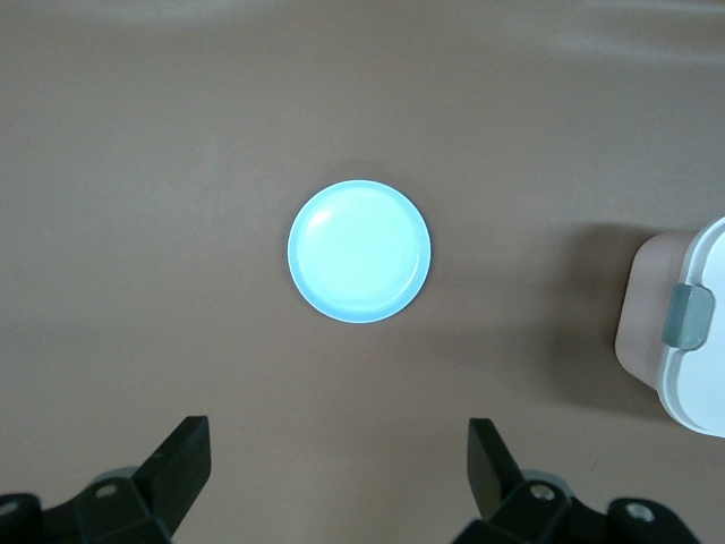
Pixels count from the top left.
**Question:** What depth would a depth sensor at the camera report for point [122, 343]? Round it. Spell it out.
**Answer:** Sixty centimetres

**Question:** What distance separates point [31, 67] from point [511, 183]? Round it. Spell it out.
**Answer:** Sixty-four centimetres

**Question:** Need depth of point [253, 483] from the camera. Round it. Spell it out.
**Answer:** Sixty-two centimetres

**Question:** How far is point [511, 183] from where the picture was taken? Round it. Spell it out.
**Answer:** Fifty-eight centimetres

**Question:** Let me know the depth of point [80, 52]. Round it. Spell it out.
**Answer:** Fifty-six centimetres

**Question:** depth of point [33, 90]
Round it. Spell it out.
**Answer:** Fifty-seven centimetres

